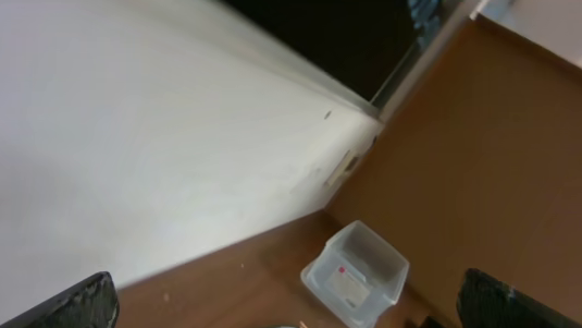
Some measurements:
(1) How far from the camera would you say point [347, 270] is?
A. 39 cm B. 74 cm
Solution: B. 74 cm
(2) Please determine how far apart point [99, 15] and point [323, 229] are.
A. 48 cm B. 94 cm C. 24 cm
Solution: B. 94 cm
(3) How much further from the camera does point [275, 89] appear to be than point [151, 23]?
A. 21 cm B. 78 cm C. 11 cm D. 41 cm
Solution: A. 21 cm
(4) Who's farther from the camera here, point [164, 275] or point [99, 15]?
A. point [99, 15] B. point [164, 275]
Solution: B. point [164, 275]
(5) how far away is point [435, 26] from the camera in this shot
A. 102 cm B. 12 cm C. 50 cm D. 24 cm
Solution: A. 102 cm
(6) Tell me how far into the scene point [323, 229] sits, measured from the camera.
A. 73 cm B. 164 cm C. 109 cm
Solution: C. 109 cm
(7) Taking depth into account, what's the distance between point [347, 270] and point [275, 89]?
A. 43 cm B. 26 cm C. 71 cm
Solution: A. 43 cm
